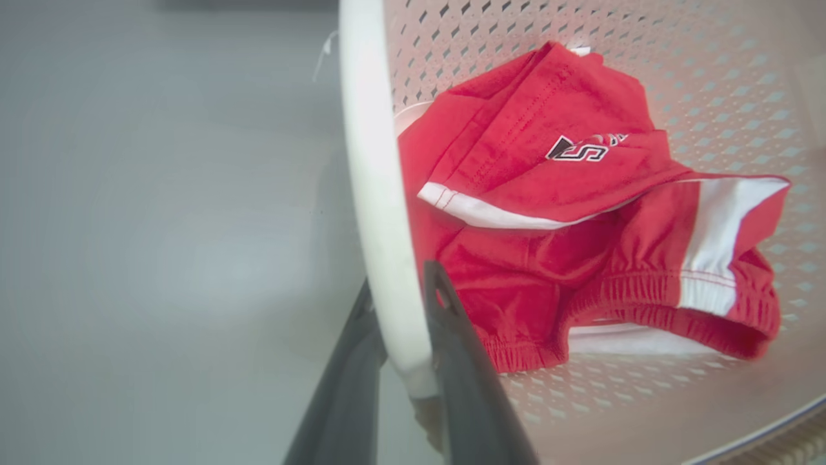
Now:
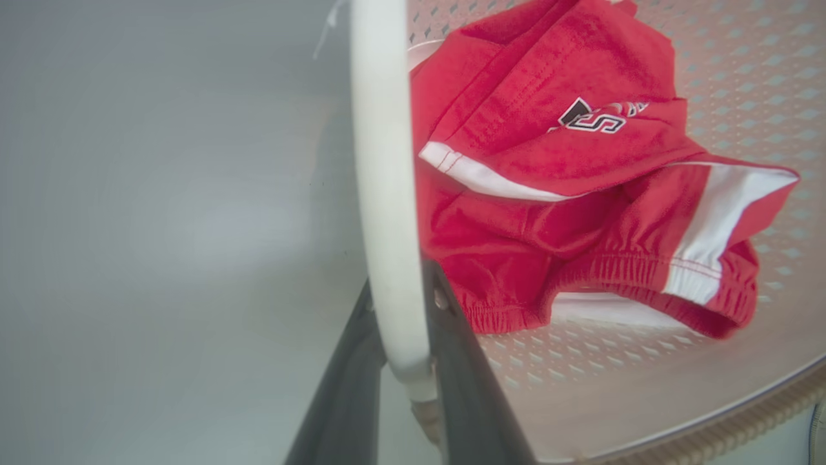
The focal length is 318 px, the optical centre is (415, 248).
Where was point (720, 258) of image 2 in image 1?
[730, 266]
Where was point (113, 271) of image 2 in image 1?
[120, 325]
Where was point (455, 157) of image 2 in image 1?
[451, 194]
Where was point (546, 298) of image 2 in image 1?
[560, 329]
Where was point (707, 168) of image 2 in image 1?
[697, 183]
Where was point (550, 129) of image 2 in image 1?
[538, 164]
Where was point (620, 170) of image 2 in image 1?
[612, 194]
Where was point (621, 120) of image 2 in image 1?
[603, 148]
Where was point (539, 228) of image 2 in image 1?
[542, 258]
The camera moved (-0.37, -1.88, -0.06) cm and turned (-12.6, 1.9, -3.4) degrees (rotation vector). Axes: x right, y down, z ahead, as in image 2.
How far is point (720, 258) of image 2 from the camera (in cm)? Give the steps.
In image 1: (730, 266)
Lens distortion: too large to triangulate
Estimated depth ≈ 14.2 cm
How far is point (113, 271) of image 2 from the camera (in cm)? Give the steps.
In image 1: (120, 325)
Lens distortion: too large to triangulate
Estimated depth ≈ 18.6 cm
